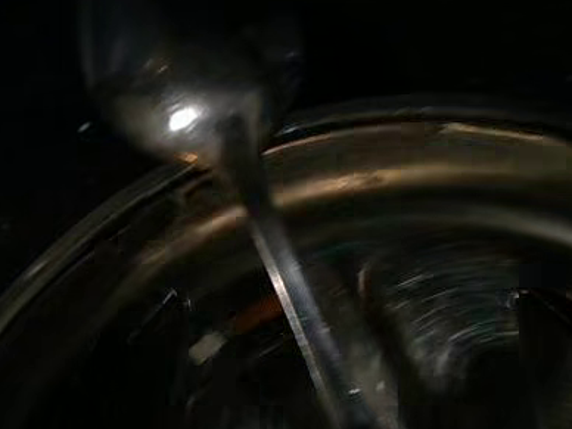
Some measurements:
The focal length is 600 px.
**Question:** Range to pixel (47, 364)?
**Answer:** 4.5 in

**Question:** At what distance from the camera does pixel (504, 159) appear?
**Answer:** 4.5 in

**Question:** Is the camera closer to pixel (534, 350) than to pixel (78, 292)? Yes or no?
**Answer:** yes

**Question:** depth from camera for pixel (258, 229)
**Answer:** 4.3 in

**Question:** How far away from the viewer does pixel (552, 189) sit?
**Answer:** 4.5 in

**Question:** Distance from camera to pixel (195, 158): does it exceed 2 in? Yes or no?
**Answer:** yes

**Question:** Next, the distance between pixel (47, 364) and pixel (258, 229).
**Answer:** 1.9 in

